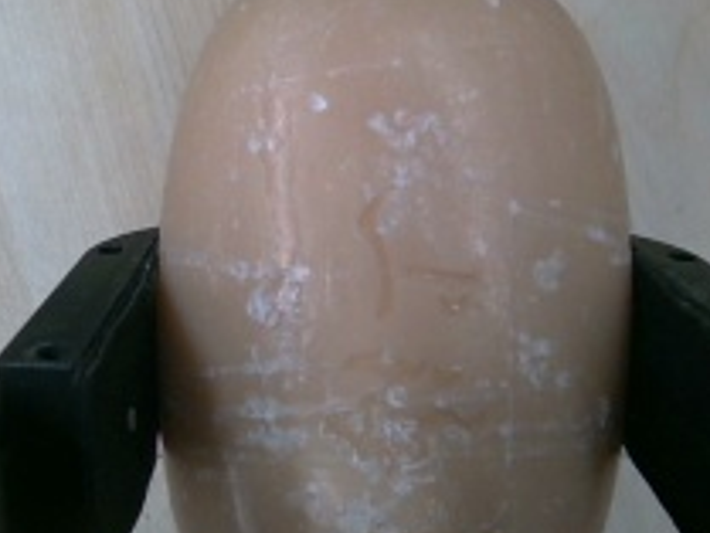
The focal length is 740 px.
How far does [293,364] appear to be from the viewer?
0.071 meters

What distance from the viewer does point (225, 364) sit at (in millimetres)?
73

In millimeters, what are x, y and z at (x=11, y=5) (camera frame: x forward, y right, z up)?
(137, -67, 51)

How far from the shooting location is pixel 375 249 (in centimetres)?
7.0

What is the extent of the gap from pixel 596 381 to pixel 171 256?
0.153 ft

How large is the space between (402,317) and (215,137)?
0.087 feet

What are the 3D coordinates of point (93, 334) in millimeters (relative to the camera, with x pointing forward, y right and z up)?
(68, -24, -6)

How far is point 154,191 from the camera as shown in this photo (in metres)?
0.139

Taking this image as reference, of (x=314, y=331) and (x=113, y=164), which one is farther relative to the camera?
(x=113, y=164)

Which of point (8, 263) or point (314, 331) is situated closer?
point (314, 331)

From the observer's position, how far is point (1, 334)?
0.450 ft

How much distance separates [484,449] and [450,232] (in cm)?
2.1

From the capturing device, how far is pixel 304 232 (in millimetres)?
71

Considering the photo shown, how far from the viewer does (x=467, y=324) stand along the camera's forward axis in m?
0.070

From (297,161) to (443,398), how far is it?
0.087ft

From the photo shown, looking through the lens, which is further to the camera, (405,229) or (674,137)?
(674,137)

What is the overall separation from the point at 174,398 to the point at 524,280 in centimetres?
3.9

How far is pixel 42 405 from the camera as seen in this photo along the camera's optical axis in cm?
6.4

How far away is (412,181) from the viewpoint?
0.070 metres

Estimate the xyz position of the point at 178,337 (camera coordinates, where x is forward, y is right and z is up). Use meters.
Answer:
(0.078, -0.019, -0.007)
